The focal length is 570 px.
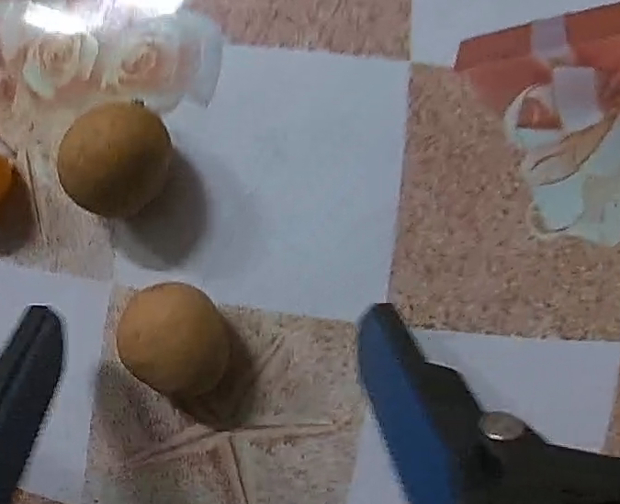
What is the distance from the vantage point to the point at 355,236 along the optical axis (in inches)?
5.21

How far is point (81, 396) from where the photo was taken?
0.132m

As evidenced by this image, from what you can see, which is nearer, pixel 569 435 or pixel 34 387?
pixel 34 387

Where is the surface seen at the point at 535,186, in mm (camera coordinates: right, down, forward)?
(56, -14, 132)

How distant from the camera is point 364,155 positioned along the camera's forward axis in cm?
13.3

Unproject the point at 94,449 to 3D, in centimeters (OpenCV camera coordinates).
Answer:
(-5.3, 5.2, 13.2)

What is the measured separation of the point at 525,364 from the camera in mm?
131

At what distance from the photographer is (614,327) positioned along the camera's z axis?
0.130 meters

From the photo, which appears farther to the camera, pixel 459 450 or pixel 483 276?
pixel 483 276

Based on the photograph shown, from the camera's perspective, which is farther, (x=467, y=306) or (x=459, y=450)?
(x=467, y=306)

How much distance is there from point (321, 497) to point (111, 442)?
0.054 m

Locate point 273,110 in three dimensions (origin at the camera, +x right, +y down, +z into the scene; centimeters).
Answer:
(-0.9, -3.4, 13.4)

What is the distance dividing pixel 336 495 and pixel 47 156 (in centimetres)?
11.3

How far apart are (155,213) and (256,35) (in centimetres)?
5.1

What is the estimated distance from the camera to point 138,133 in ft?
0.371

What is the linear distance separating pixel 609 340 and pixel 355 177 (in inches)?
3.11

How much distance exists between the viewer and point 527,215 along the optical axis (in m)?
0.132

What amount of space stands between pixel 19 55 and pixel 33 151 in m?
0.030

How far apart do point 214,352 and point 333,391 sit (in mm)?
32

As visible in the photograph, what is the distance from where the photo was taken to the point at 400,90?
0.437 ft

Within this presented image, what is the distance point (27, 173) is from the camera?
0.441ft
